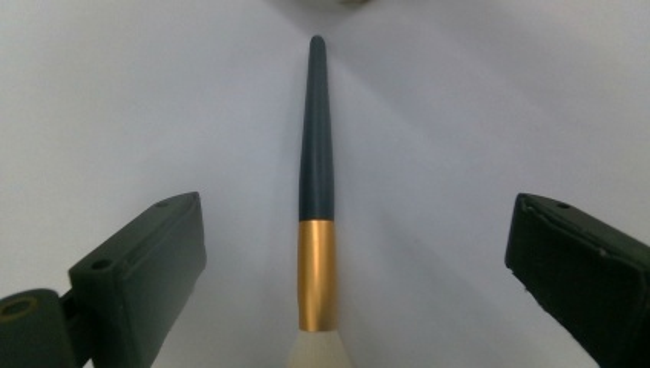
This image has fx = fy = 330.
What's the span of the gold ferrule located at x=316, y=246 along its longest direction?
Around 0.045 m.
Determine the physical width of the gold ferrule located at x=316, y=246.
Around 0.016 m.
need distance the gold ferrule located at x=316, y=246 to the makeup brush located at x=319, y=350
Around 0.050 m.
